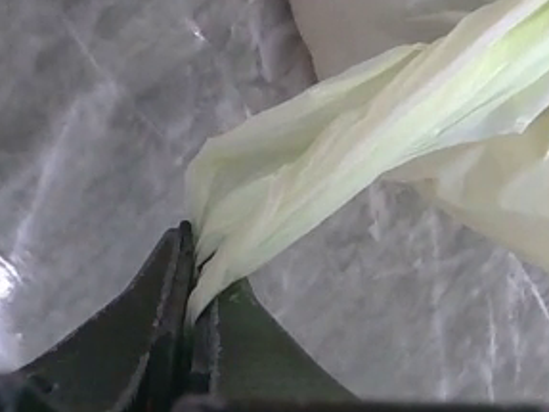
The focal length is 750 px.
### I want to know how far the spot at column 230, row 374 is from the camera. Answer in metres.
0.081

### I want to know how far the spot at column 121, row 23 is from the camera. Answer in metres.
0.237

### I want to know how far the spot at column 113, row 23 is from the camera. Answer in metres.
0.236

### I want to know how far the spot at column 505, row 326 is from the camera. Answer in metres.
0.352

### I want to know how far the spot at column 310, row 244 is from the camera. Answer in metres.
0.290

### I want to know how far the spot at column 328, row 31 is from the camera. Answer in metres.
0.238

